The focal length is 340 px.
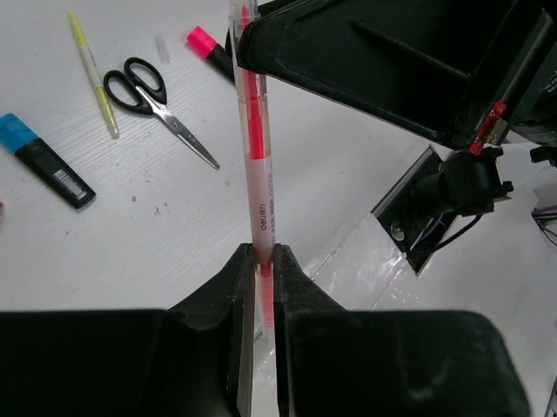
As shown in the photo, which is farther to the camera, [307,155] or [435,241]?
[435,241]

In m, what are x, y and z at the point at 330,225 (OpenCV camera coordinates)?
(0.068, 0.017, 0.474)

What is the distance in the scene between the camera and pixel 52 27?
35.9 cm

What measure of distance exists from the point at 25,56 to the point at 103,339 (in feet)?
1.407

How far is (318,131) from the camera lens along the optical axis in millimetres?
498

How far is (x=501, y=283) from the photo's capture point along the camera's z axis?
62.5 cm

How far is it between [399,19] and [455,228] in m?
0.560

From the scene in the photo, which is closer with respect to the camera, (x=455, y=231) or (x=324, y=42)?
(x=324, y=42)

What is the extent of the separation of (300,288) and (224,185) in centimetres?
33.4

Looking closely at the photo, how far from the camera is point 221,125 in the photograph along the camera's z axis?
428 mm

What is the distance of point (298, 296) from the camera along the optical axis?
3.40 inches

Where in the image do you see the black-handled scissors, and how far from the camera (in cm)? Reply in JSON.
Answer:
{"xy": [150, 91], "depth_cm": 38.8}

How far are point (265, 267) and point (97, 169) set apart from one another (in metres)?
0.288

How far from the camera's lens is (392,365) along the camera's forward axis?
31 mm

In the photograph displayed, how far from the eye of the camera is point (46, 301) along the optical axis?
310mm

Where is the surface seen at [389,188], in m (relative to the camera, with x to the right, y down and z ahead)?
(0.173, -0.040, 0.543)

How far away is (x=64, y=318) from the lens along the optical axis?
34mm
